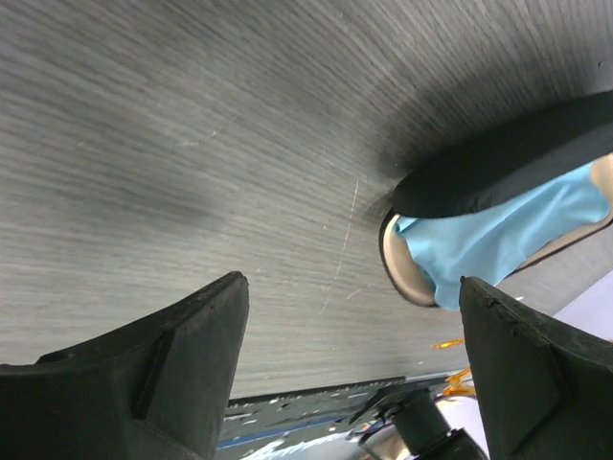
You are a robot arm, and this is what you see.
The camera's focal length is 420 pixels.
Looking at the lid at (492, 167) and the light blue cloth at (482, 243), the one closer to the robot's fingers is the lid.
